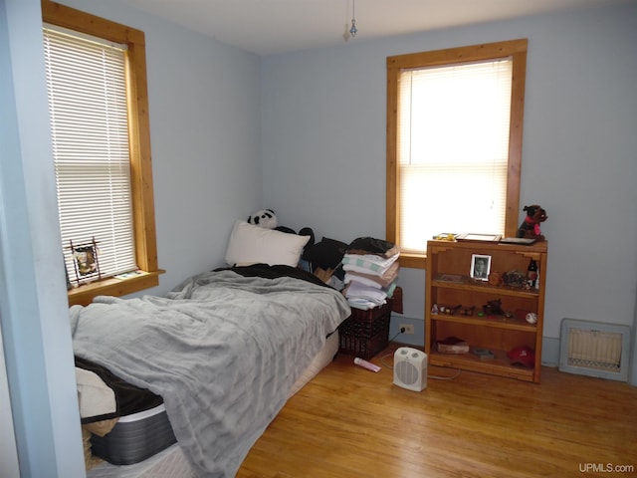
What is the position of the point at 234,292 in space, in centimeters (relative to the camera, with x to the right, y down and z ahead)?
(-57, 36, 306)

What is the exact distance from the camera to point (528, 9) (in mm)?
2922

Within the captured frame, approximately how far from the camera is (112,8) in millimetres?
2705

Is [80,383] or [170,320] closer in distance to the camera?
[80,383]

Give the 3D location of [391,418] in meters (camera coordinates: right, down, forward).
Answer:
(0.42, 1.03, 2.58)

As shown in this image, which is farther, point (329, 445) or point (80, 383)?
point (329, 445)

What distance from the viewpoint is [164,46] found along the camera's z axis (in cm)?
307

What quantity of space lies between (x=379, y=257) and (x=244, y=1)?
1896 mm

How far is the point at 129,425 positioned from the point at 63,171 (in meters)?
1.56

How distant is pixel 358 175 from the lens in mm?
3770

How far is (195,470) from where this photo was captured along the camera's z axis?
1.91m

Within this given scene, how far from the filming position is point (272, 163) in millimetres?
4141

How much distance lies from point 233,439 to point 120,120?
2.05 m

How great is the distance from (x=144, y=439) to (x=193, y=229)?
6.27 ft

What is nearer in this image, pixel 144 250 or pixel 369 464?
pixel 369 464

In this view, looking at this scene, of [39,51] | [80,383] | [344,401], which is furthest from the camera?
[344,401]

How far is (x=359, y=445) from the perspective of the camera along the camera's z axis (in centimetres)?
232

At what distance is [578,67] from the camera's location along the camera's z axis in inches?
118

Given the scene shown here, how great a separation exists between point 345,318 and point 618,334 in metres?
1.83

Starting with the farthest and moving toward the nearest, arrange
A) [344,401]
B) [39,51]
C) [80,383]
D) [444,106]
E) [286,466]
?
1. [444,106]
2. [344,401]
3. [286,466]
4. [80,383]
5. [39,51]

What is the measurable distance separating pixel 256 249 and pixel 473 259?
65.7 inches

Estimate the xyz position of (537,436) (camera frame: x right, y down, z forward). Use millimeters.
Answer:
(1160, 1044, 2387)

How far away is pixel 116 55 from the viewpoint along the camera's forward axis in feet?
9.23
